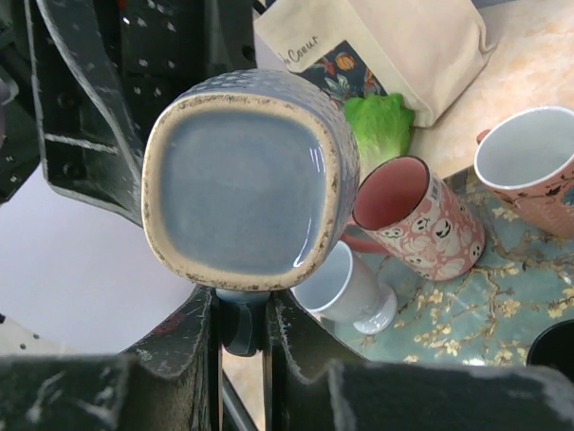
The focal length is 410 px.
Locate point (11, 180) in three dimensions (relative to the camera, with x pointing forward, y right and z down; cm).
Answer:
(27.1, -19.2, -2.4)

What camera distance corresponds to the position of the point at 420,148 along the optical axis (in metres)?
0.592

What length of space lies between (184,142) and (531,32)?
625mm

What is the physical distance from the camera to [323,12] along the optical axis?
542mm

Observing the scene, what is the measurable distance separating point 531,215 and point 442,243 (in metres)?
0.077

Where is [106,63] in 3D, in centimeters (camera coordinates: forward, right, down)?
(15.0, -6.8, -5.7)

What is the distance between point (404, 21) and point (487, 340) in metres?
0.400

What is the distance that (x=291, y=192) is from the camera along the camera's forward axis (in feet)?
0.290

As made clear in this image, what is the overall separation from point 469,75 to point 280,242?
1.923ft

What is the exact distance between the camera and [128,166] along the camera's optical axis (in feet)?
0.468

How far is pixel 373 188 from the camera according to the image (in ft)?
1.456

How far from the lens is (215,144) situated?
85 mm

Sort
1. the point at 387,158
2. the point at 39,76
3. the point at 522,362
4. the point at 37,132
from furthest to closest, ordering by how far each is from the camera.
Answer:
the point at 387,158 > the point at 522,362 > the point at 37,132 > the point at 39,76

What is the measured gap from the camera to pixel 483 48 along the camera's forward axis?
0.583 meters

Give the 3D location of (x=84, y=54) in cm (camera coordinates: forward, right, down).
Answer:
(14.7, -7.5, -6.0)

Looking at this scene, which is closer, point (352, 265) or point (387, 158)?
point (352, 265)

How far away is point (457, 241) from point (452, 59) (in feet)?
0.980

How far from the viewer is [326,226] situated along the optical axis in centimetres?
9.1

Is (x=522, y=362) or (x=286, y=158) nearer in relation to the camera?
(x=286, y=158)

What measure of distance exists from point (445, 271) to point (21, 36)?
40.8 cm

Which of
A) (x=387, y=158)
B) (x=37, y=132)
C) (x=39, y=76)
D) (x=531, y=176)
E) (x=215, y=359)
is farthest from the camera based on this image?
(x=387, y=158)

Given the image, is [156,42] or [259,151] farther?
[156,42]

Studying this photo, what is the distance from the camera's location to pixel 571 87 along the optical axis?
474 millimetres
